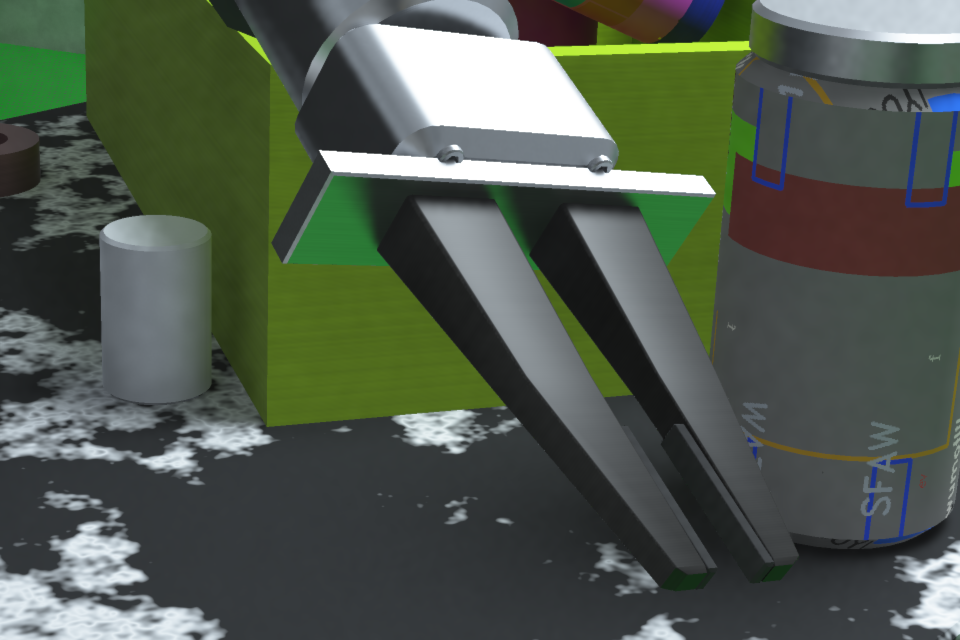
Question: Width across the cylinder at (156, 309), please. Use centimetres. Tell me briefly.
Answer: The cylinder at (156, 309) is approximately 3.6 centimeters in width.

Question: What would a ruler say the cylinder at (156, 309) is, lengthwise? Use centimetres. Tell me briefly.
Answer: Lengthwise, the cylinder at (156, 309) comes in at around 6.3 centimeters.

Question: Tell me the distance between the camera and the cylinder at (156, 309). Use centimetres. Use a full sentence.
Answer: The distance between the lens and the cylinder at (156, 309) is 65.6 centimeters.

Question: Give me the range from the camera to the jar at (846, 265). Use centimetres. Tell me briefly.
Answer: The jar at (846, 265) sits 55.7 centimeters from the camera.

